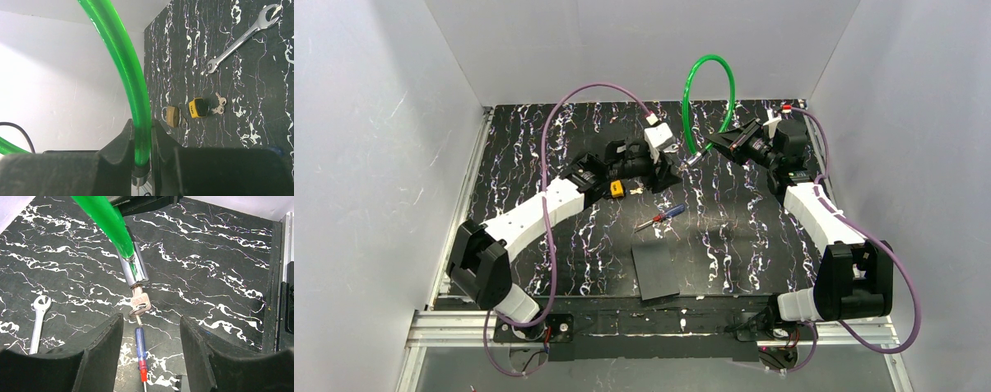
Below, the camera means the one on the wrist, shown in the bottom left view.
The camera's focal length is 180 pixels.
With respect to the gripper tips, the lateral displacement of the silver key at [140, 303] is 1.0 cm to the left.
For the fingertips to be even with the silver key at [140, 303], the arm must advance 1.4 cm.
